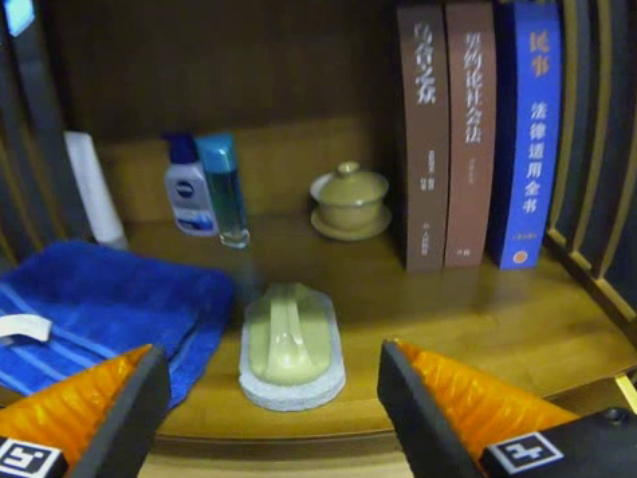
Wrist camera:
Along the viewing direction, how far away is the white tube at 94,189? Use mm. Tell me briefly. Answer: Depth: 437 mm.
Which sits in front relative to the camera, the wooden countertop at 479,322 or the saucer at 350,235? Tell me briefly. Answer: The wooden countertop, by the look of it.
Is the pale green scrubbing brush at 288,345 more distant from the camera than 150 mm? Answer: Yep
Camera distance of the spot at 326,306? Use mm. Tell me briefly. Answer: That's 342 mm.
need distance the folded blue towel at 103,310 to the pale green scrubbing brush at 288,345
Use mm. Tell me briefly. Answer: Best guess: 142 mm.
how far between the wooden countertop at 479,322 and the saucer at 350,235
Use mm. Tell me briefly. Answer: Best guess: 177 mm.
What's the depth to the folded blue towel at 103,310? Use mm. Tell me briefly. Answer: Its depth is about 299 mm.
Find the distance between the spot at 518,281 and the camera. Use mm. Tell me briefly. Answer: That's 377 mm.
